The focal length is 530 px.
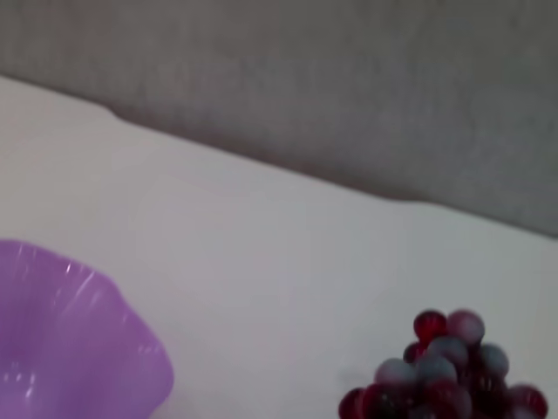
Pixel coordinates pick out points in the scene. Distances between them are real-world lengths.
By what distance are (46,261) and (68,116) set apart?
38.0 cm

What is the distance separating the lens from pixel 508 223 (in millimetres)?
534

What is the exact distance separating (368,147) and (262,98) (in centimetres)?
12.6

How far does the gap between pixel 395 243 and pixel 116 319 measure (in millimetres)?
275

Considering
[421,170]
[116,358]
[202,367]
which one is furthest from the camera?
[421,170]

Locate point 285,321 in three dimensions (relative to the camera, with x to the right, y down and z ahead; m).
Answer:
(0.000, 0.076, 0.360)

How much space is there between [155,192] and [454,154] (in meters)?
0.291

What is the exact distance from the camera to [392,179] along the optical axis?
21.90 inches

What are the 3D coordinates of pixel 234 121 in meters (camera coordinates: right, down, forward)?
(-0.058, -0.101, 0.599)

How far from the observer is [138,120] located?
65.2 cm

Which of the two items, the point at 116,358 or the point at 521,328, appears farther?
the point at 521,328

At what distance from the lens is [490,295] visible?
1.399ft

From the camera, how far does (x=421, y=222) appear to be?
512mm

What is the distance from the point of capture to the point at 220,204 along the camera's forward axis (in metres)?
0.489

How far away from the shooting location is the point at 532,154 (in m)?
0.494

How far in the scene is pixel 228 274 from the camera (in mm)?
397

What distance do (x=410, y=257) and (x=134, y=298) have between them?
23.3cm

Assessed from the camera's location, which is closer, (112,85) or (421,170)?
(421,170)

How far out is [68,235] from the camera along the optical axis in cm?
40.8

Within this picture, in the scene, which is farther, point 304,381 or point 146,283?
point 146,283

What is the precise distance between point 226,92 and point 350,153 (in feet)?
0.504

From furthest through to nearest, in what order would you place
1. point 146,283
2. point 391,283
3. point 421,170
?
point 421,170, point 391,283, point 146,283

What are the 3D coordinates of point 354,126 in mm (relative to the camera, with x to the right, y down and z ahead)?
(72, -87, 546)
